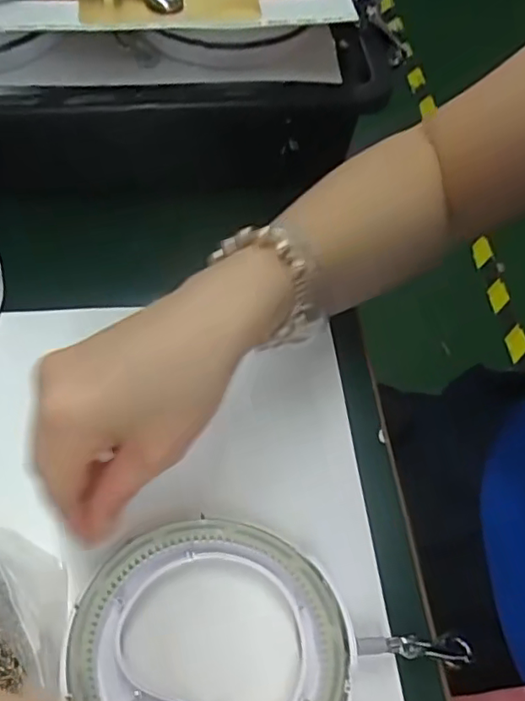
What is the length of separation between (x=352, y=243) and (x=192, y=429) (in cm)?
12.8

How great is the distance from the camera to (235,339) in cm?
24.2

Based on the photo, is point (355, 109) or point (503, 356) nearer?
point (355, 109)

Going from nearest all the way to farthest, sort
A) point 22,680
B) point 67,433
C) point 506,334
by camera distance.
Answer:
point 67,433, point 22,680, point 506,334

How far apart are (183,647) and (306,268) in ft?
0.610

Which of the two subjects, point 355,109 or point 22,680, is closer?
point 22,680

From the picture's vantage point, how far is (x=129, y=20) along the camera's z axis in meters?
0.369

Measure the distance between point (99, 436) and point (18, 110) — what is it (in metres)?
0.254

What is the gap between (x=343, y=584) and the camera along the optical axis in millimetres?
311

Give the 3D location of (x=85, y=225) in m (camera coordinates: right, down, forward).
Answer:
(-0.130, -0.086, 0.436)

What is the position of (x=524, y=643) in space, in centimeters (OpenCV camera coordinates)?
(15.4, 17.5, 33.1)

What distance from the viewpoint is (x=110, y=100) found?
1.279ft

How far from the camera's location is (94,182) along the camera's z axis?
0.411 m

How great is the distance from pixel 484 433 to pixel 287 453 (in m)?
0.175

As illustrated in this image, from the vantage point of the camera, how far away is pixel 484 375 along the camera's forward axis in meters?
0.525

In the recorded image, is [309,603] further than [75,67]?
No

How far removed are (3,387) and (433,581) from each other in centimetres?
31.6

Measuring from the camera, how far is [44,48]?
1.271 feet

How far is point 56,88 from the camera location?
0.390 m

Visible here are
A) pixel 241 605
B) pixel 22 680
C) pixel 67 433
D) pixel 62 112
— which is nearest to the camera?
pixel 67 433

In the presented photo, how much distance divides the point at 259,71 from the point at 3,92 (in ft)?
0.532

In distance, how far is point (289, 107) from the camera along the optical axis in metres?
0.407

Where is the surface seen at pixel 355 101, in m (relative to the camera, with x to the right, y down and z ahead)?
(0.056, -0.151, 0.414)
